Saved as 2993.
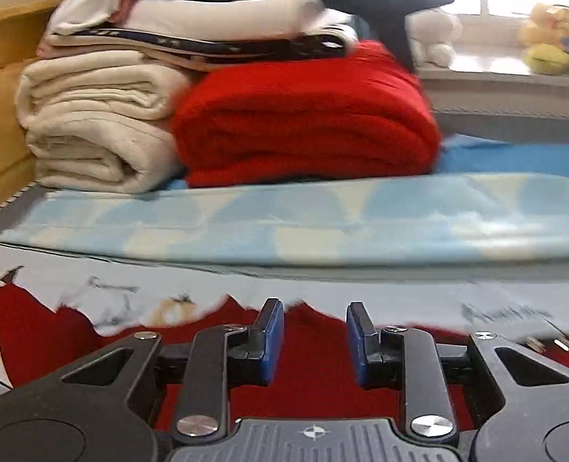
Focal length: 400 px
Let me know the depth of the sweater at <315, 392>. The distance from the camera to the sweater at <315, 392> comes out to 39.9 centimeters.
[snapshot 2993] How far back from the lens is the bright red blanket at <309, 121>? Looking through the camera, the bright red blanket at <309, 121> is about 75.3 centimeters away.
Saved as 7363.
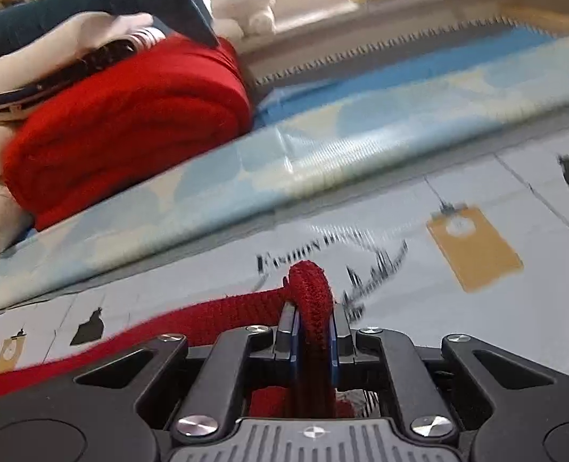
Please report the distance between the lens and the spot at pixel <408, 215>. The scene depth at the spot at pixel <408, 215> is 40.2 centimeters.
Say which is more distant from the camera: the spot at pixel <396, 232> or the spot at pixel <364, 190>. Of the spot at pixel <396, 232> and the spot at pixel <364, 190>, the camera is farther from the spot at pixel <364, 190>.
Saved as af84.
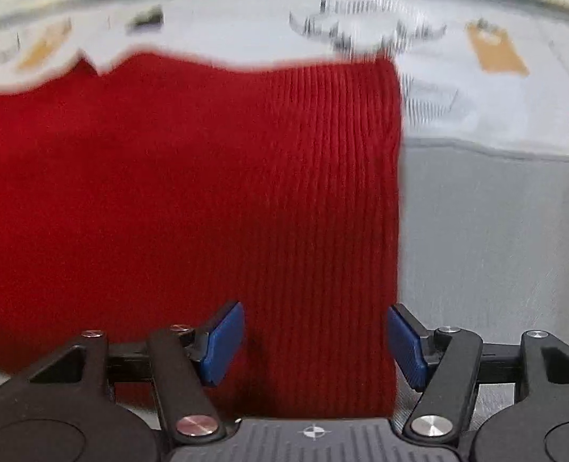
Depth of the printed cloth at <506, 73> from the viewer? Along the camera's viewing axis, the printed cloth at <506, 73> is 34.3 centimeters out.
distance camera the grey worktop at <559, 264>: Seen from the camera, the grey worktop at <559, 264> lies at a depth of 22.0 centimeters.
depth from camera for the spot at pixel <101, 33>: The image puts the spot at pixel <101, 33> at a depth of 46.4 centimeters.
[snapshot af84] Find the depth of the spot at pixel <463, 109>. The estimated depth of the spot at pixel <463, 109> from the camera is 31.1 centimeters.
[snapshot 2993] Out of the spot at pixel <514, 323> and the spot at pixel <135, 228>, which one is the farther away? Between the spot at pixel <514, 323> and the spot at pixel <135, 228>, the object deeper in the scene is the spot at pixel <135, 228>.
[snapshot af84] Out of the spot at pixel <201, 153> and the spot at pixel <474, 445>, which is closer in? For the spot at pixel <201, 153> versus the spot at pixel <474, 445>, closer to the camera is the spot at pixel <474, 445>.
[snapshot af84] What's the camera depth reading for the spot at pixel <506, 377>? From where the picture was taken, the spot at pixel <506, 377> is about 8.4 centimeters away.
